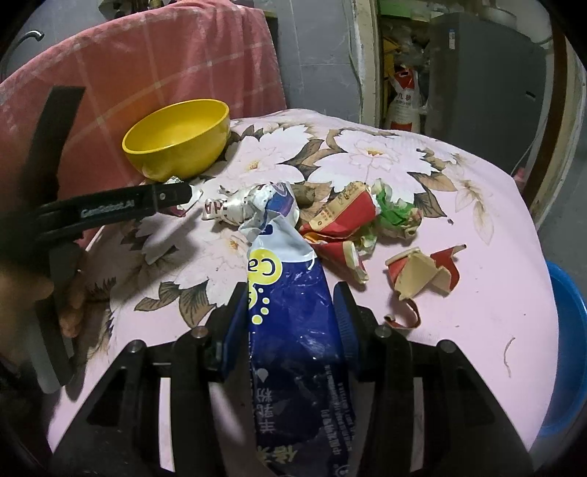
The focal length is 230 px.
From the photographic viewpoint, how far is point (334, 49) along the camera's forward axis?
0.43 metres

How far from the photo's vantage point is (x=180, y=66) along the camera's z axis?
0.24 metres

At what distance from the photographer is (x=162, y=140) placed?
0.27 m

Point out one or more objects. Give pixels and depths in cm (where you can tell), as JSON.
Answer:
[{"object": "pink towel", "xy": [145, 73], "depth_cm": 19.8}, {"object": "long blue foil bag", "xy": [297, 353], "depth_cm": 8.2}, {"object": "blue basin", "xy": [565, 349]}, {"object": "grey cabinet", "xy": [484, 73]}]

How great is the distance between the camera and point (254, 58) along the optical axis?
0.36m

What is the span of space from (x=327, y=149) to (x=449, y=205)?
0.12 meters

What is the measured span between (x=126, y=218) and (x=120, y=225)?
4.84 inches

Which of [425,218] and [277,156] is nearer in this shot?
[425,218]

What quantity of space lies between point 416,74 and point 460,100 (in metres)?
0.61

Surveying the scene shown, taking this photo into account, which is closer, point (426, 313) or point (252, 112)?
point (426, 313)

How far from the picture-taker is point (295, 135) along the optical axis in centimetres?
23.1

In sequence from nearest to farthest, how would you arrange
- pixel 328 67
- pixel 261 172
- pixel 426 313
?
pixel 426 313, pixel 261 172, pixel 328 67

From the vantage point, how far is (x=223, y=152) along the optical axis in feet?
0.88

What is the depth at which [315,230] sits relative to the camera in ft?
0.40

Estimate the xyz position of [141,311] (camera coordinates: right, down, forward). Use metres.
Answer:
(-0.099, 0.052, 0.121)

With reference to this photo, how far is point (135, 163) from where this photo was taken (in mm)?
197

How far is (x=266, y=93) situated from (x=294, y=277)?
482 mm

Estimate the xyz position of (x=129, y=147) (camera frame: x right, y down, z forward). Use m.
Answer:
(-0.196, -0.106, 0.210)
